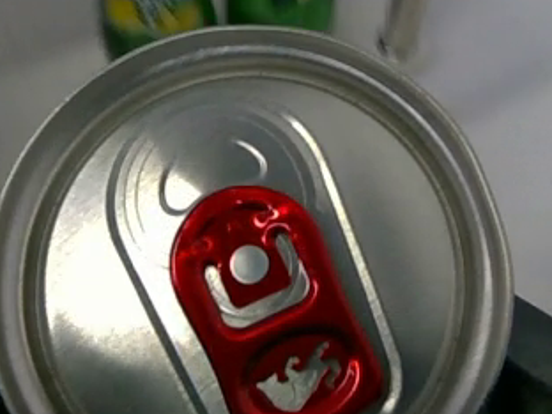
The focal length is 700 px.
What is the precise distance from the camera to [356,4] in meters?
0.491

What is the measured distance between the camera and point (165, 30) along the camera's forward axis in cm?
34.9

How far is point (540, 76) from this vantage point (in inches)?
21.41

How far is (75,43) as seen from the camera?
0.472 m

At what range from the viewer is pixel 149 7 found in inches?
13.26
